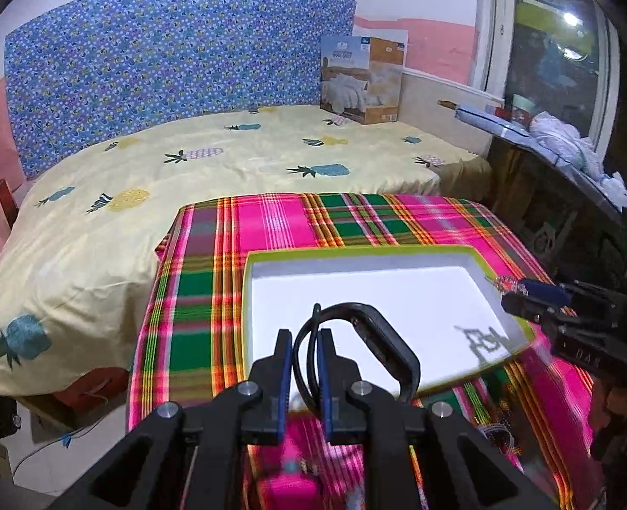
Question: Quick one: the spot at pixel <319, 133> or the spot at pixel <377, 282>, which is farther out from the camera? Reply in plain English.
Answer: It's the spot at pixel <319, 133>.

Question: Which would the camera see as farther away: the spot at pixel <380, 201> or the spot at pixel <166, 70>? Reply in plain English.
Answer: The spot at pixel <166, 70> is further.

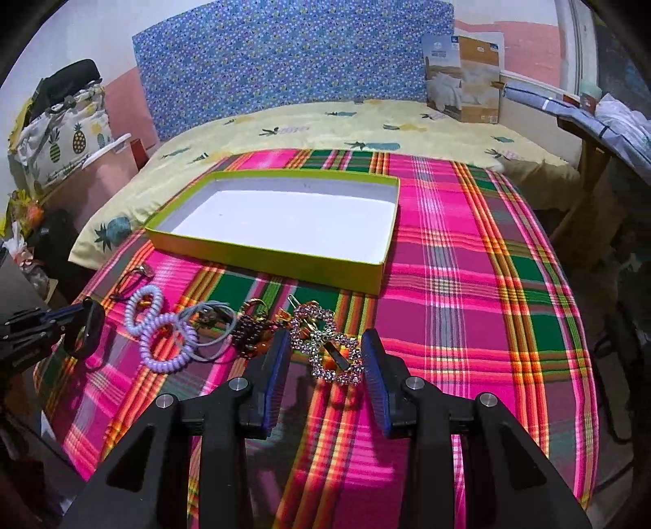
Question: Quick one: the spot at pixel <380, 112> or the spot at pixel <490, 264>, which is farther out from the camera? Reply in plain English.
Answer: It's the spot at pixel <380, 112>.

Question: Which would the camera see as farther away: the spot at pixel <135, 236> or the spot at pixel <267, 303>? Reply in plain English.
Answer: The spot at pixel <135, 236> is further.

